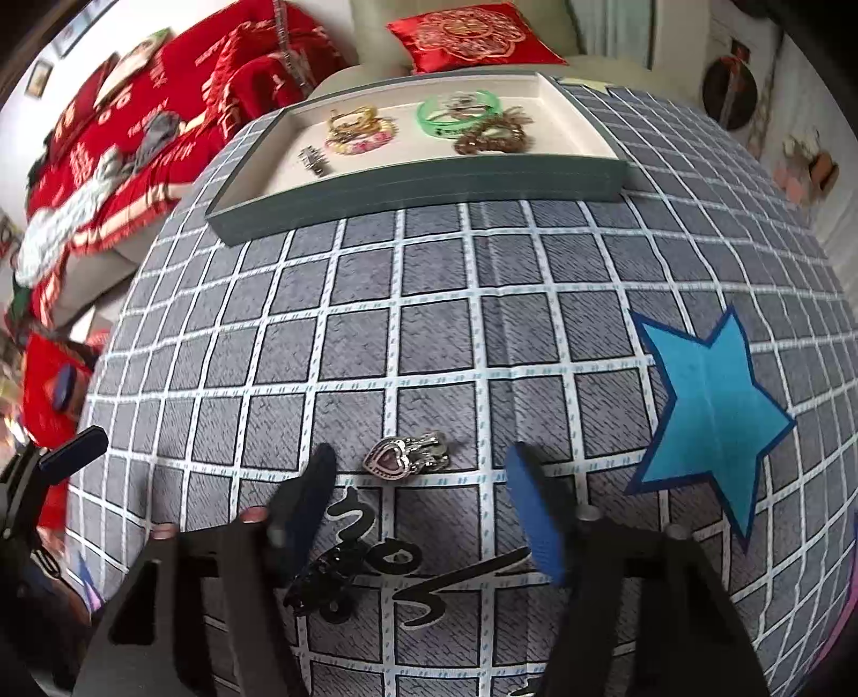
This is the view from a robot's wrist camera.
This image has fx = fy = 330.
If the silver clip and the heart charm swapped places, would the silver clip end up farther from the camera than it is now?
no
A robot reported the heart charm as the more distant object compared with the silver clip. Was that report accurate?
no
Trimming the image upward from its lower edge, which of the dark hairpiece or the silver clip is the first to be trimmed off?
the dark hairpiece
